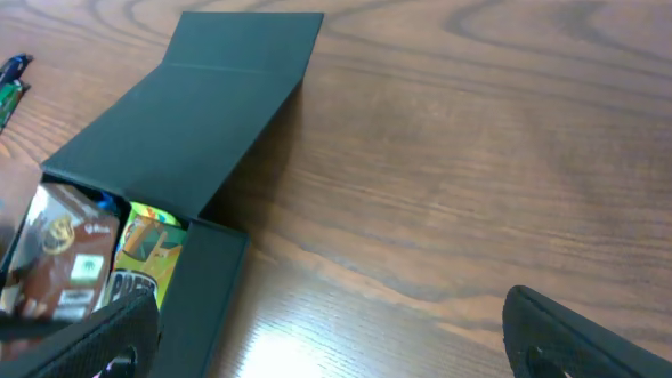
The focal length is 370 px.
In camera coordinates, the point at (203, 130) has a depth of 34.0 centimetres.
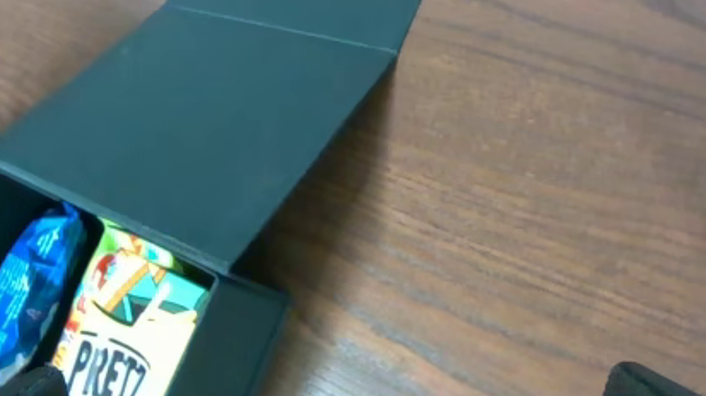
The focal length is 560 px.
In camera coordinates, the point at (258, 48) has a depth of 37.5 centimetres.
